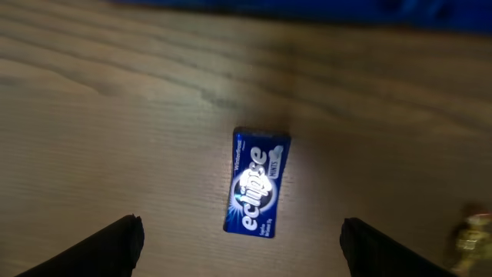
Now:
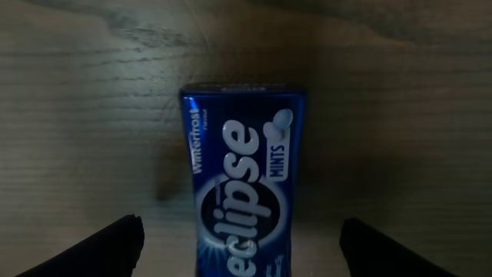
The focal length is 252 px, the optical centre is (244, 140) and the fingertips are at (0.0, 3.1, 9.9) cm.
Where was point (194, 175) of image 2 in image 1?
[234, 170]
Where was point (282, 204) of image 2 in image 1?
[274, 190]
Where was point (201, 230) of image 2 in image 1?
[232, 198]
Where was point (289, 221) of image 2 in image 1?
[276, 200]
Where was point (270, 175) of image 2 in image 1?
[269, 175]
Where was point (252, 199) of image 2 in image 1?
[259, 185]
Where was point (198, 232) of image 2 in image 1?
[230, 200]
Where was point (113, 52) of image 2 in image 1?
[202, 107]
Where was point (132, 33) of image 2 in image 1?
[212, 99]
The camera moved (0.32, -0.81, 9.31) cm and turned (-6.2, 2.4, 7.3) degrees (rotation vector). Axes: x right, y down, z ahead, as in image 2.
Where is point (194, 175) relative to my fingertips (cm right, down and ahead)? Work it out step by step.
In image 1: (234, 170)
Lens distortion: small
Without the rotation = (234, 170) rotated by (6.2, -2.4, -7.3) degrees = (226, 144)
Shift in x = 226 - 194 = 32 px
Pixels from centre = 226 - 244 = -18 px
Depth = (focal length * move right - pixels from centre * move ahead) / shift = (252 * 0.32 - (-18) * 9.31) / 32 = (80.64 - (-167.58)) / 32 = 248.22 / 32 = 7.8 cm
Right of the camera = (x - centre x) * depth / focal length = (194 - 244) * 7.8 / 252 = -1.5 cm
Down from the camera = (y - centre y) * depth / focal length = (175 - 140) * 7.8 / 252 = 1.1 cm
Offset = (right, down, depth) - fingertips = (-1.5, 1.1, 7.8) - (0.0, 3.1, 9.9) = (-1.5, -2.0, -2.1) cm
Is that point where the fingertips would close? no
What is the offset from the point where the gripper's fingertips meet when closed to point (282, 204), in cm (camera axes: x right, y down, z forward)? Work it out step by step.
In image 1: (274, 190)
Lens distortion: small
Without the rotation = (274, 190) rotated by (6.2, -2.4, -7.3) degrees = (267, 159)
Shift in y = 159 - 204 = -45 px
Pixels from centre = 159 - 140 = 19 px
Depth = (focal length * move down - pixels from centre * move ahead) / shift = (252 * (-0.81) - 19 * 9.31) / (-45) = (-204.12 - 176.89) / (-45) = -381.01 / (-45) = 8.5 cm
Right of the camera = (x - centre x) * depth / focal length = (282 - 244) * 8.5 / 252 = 1.3 cm
Down from the camera = (y - centre y) * depth / focal length = (204 - 140) * 8.5 / 252 = 2.2 cm
Offset = (right, down, depth) - fingertips = (1.3, 2.2, 8.5) - (0.0, 3.1, 9.9) = (1.3, -0.9, -1.4) cm
Is that point where the fingertips would close? maybe
